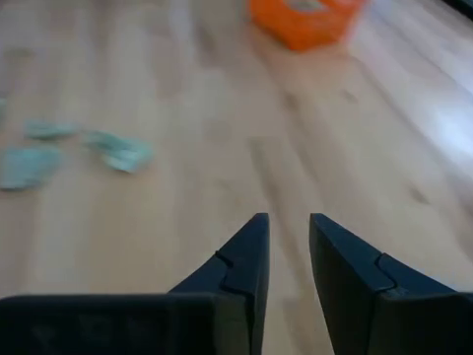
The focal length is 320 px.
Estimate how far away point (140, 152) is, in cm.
29.3
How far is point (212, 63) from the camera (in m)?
0.393
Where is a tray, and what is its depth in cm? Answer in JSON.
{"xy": [305, 19], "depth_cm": 37.5}
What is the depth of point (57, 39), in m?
0.416
